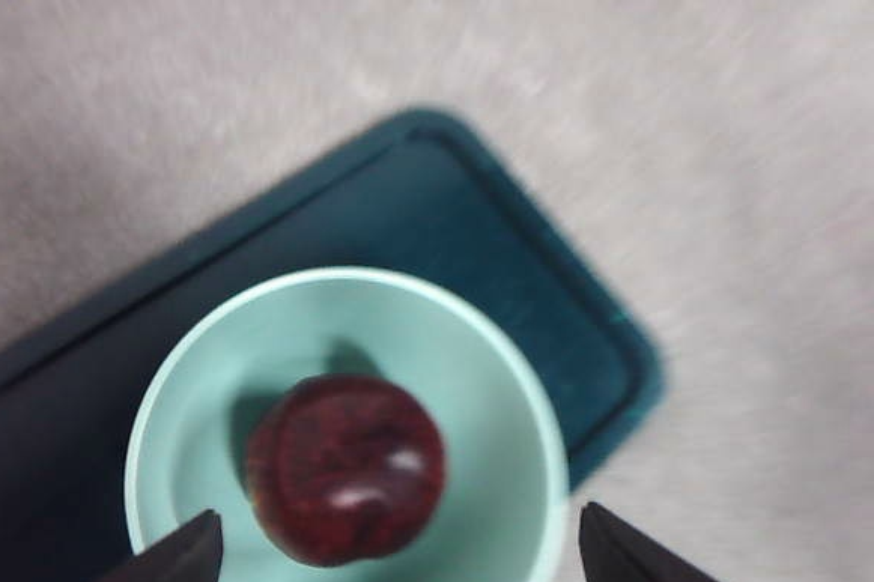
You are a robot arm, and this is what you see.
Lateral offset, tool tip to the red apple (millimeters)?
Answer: 17 to the left
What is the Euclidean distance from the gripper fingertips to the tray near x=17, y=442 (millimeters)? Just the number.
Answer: 163
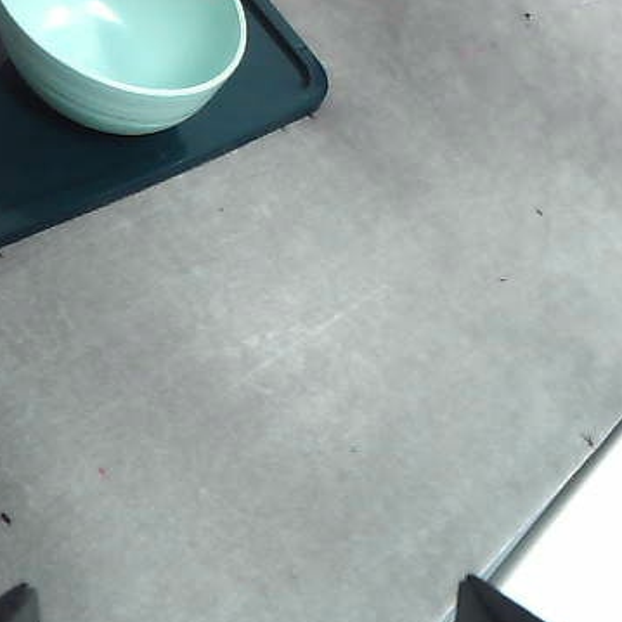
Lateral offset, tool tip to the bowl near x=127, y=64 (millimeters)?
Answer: 67 to the left
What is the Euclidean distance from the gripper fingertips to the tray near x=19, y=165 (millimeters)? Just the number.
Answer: 309
